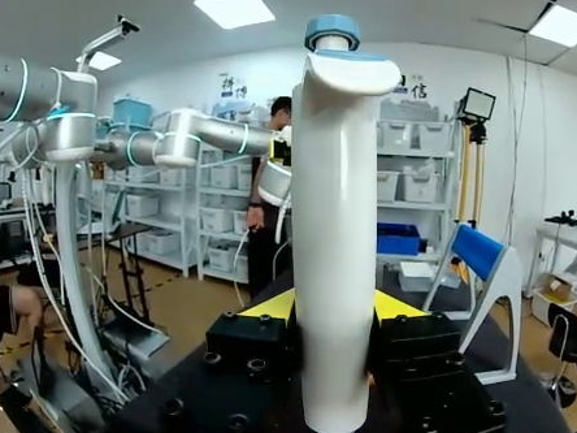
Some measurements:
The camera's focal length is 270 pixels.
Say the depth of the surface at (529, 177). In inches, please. about 79 inches
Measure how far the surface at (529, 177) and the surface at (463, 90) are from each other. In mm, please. about 1183 millimeters
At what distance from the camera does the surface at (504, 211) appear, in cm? about 215 centimeters
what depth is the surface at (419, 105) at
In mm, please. about 2315 millimeters
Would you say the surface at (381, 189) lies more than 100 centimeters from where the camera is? yes
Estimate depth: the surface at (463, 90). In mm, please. about 2144 millimeters
